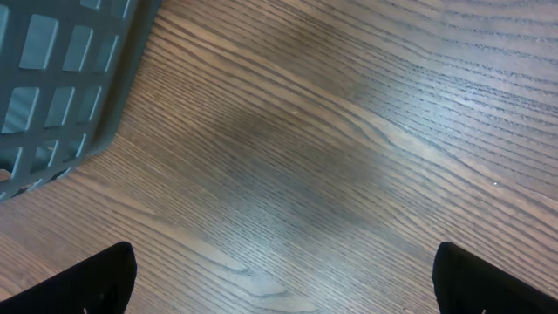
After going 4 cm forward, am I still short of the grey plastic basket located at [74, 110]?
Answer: yes
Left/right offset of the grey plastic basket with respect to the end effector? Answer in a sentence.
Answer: Measured left/right from the fingertips, the grey plastic basket sits 13.0 cm to the left.
